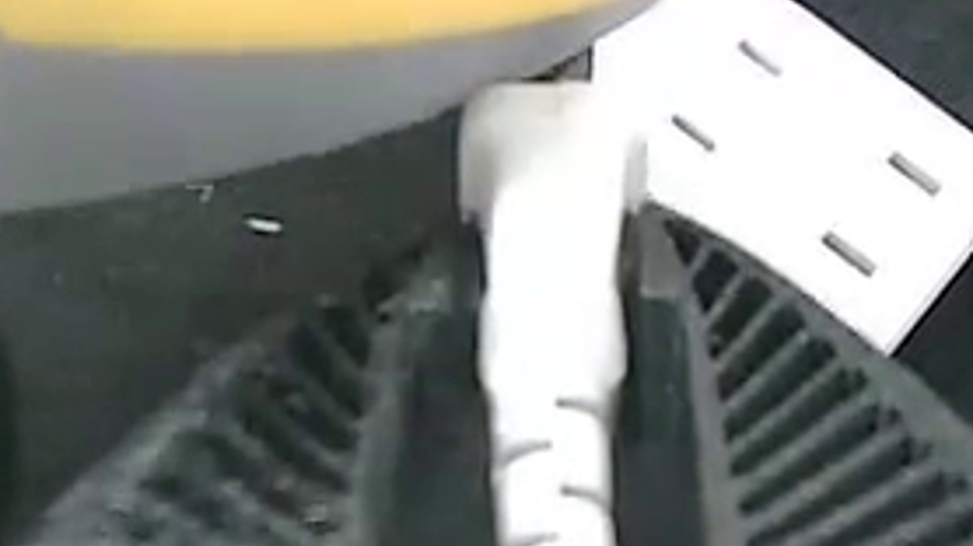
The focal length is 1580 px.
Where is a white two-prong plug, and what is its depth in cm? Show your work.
Location: (544, 351)
Edge pixels: (481, 372), (624, 372)
Apparent size = 624 - 481 = 143 px
Real size ≈ 1.1 cm
Distance from the camera = focal length × real size / apparent size = 1580 × 1.1 / 143 = 12.2 cm
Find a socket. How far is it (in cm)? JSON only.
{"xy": [813, 148], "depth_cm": 17.3}
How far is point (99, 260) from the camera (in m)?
0.19
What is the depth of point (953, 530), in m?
0.09
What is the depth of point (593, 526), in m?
0.11
